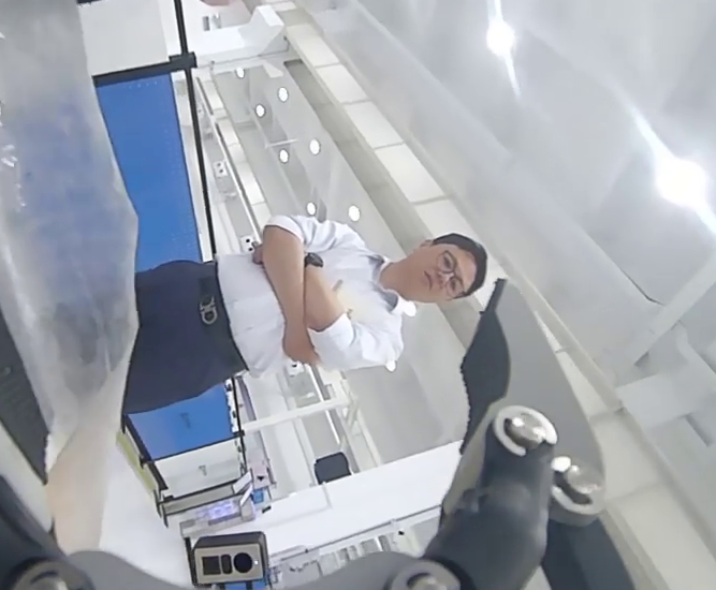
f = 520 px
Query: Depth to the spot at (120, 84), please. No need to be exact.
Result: 2.1 meters
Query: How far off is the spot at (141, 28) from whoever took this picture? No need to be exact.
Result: 2.0 meters
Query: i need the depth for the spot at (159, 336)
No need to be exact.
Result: 1.2 meters
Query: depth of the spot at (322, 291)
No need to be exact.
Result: 1.3 meters
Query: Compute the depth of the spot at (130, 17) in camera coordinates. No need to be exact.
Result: 1.9 meters
